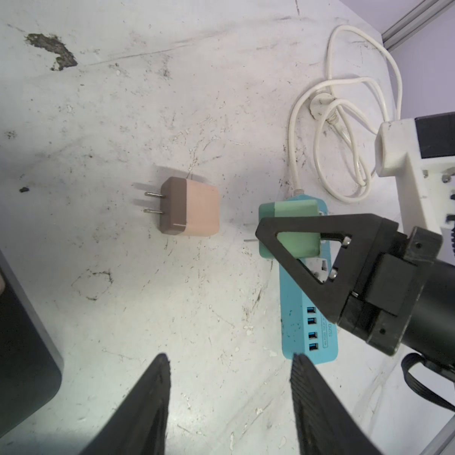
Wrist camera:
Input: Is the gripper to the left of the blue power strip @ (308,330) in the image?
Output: Yes
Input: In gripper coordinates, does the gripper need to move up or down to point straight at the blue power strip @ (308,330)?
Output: Move down.
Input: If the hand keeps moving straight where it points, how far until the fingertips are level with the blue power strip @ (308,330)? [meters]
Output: That'd be 0.114 m.
